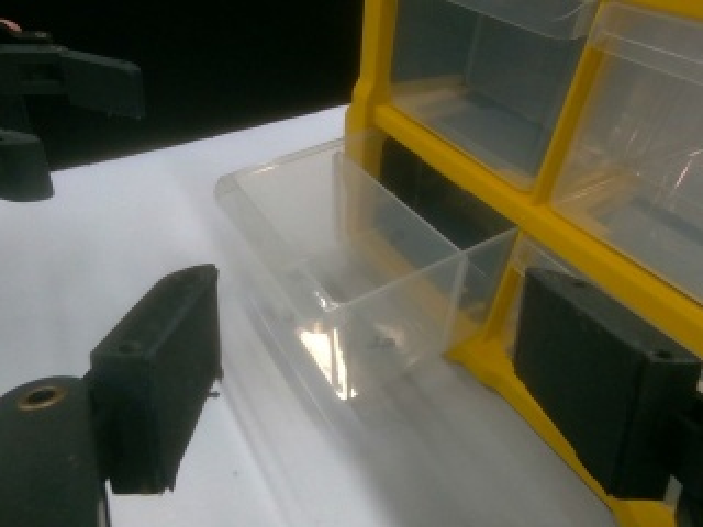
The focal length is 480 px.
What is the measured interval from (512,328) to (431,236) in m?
0.078

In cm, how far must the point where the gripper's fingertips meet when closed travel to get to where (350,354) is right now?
10.8

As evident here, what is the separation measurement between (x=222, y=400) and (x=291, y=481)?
0.204 feet

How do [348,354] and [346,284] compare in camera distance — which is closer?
[348,354]

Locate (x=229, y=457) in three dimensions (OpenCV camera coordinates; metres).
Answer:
(-0.064, 0.102, 0.246)

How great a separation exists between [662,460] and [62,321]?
1.104 ft

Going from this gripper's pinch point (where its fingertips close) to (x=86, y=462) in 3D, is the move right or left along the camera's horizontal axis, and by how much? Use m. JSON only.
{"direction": "left", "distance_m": 0.031}

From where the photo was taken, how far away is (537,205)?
216mm

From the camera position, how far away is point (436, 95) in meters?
0.253

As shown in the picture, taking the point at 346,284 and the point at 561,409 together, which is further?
the point at 346,284

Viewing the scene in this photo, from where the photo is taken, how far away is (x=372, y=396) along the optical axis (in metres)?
0.277

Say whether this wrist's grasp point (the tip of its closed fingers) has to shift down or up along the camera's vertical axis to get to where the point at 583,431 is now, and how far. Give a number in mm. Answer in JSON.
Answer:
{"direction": "down", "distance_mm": 22}

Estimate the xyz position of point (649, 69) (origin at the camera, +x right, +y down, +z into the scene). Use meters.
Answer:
(0.100, -0.066, 0.167)

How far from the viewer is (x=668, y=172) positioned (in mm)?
173

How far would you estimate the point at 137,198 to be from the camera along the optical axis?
0.413m

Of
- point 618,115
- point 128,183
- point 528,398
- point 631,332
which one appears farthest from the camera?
point 128,183

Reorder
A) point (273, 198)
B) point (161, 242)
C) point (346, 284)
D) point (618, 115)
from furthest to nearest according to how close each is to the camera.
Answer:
1. point (161, 242)
2. point (346, 284)
3. point (273, 198)
4. point (618, 115)

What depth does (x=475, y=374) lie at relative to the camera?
28.0 centimetres

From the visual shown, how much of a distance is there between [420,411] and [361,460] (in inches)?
1.77

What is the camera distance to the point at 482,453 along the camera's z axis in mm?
254

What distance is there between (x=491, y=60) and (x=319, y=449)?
209mm

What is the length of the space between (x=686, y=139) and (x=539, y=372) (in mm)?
120

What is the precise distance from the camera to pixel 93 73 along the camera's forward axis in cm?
22.0

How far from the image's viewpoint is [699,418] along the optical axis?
0.229ft

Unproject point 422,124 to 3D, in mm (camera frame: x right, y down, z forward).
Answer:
(39, -77, 266)

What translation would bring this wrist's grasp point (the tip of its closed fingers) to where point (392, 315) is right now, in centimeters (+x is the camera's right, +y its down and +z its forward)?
(1.5, 1.6, 10.0)

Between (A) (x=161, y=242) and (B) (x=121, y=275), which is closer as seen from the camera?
(B) (x=121, y=275)
